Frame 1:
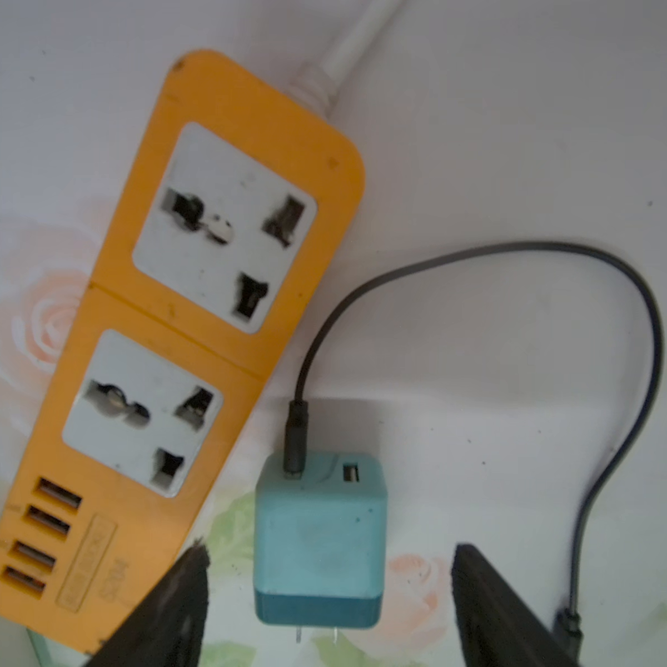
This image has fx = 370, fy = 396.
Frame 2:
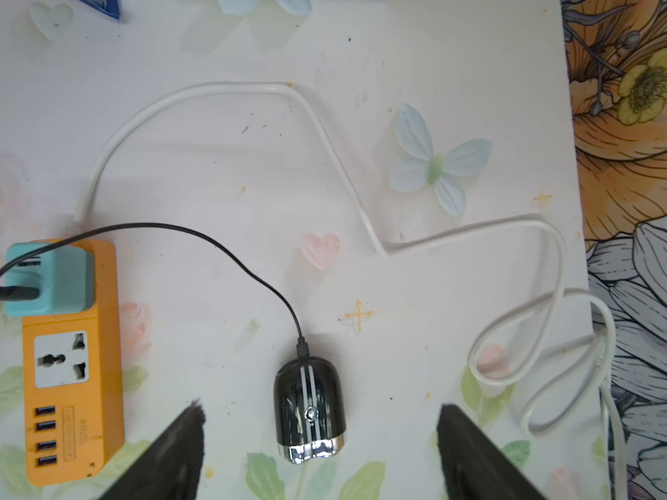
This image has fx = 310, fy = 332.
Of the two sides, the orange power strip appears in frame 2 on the left.
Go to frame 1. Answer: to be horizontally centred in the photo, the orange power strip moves right.
